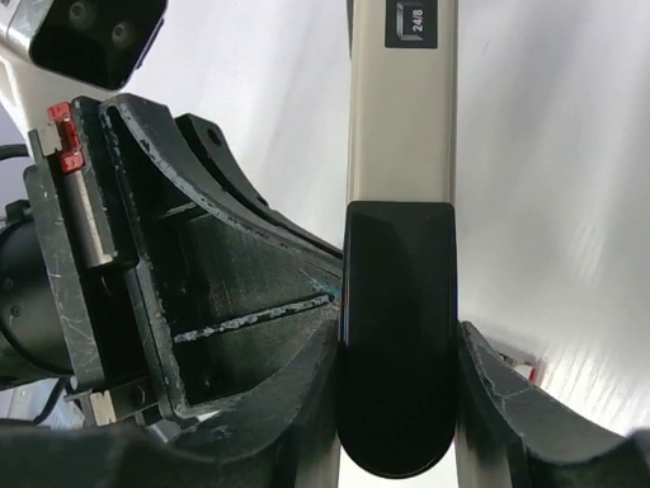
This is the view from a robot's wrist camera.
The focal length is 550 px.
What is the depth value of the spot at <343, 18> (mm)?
386
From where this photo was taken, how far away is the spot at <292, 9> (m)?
0.426
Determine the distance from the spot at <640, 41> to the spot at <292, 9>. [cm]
26.5
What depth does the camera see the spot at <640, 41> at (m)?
0.238
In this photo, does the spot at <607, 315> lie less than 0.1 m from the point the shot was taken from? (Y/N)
N.
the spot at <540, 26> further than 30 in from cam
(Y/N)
N.
